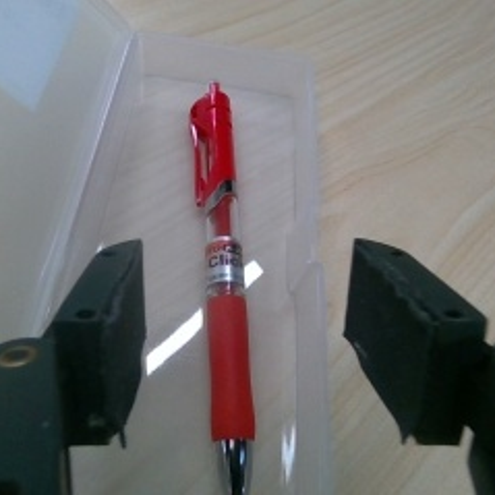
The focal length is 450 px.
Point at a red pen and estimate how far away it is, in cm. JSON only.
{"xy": [210, 110], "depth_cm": 17.0}
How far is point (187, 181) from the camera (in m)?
0.166
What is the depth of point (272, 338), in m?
0.138
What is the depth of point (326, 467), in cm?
12.1
